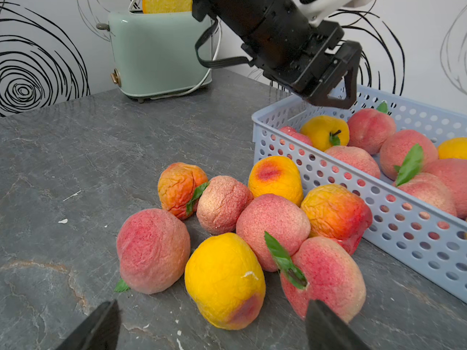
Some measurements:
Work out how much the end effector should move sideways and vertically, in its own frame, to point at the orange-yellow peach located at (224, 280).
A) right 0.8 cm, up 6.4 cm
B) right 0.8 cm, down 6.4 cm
B) right 0.8 cm, down 6.4 cm
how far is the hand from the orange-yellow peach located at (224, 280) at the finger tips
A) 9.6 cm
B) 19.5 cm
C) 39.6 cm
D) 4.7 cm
A) 9.6 cm
